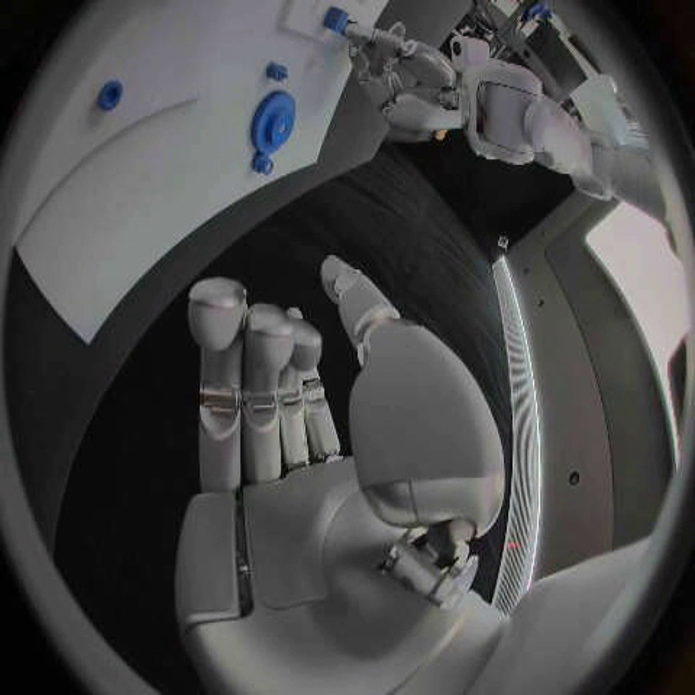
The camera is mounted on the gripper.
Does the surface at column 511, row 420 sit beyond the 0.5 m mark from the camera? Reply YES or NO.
YES

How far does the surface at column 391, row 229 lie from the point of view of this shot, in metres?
1.150

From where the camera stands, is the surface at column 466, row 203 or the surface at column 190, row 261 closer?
surface at column 190, row 261

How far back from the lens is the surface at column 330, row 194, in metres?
1.017

